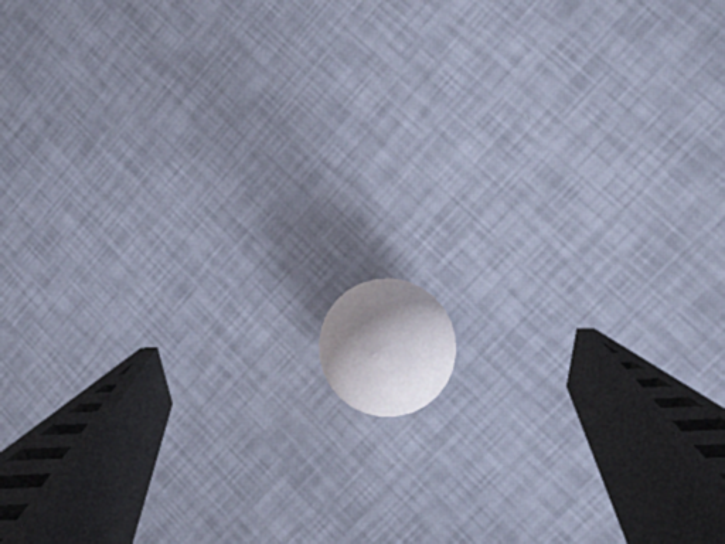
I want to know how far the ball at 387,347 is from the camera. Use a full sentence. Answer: The z-distance from the camera to the ball at 387,347 is 15.8 cm.
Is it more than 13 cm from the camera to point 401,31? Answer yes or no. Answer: yes
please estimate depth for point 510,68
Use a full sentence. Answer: The z-distance from the camera to point 510,68 is 19.3 cm.
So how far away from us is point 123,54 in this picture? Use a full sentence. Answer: The z-distance from the camera to point 123,54 is 21.8 cm.
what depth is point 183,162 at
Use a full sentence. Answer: Seen from the camera, point 183,162 lies at a depth of 21.4 cm.
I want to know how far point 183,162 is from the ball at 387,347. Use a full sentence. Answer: A straight line from point 183,162 to the ball at 387,347 would be 11.2 cm long.
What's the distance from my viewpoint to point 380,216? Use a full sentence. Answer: The scene depth at point 380,216 is 20.1 cm.
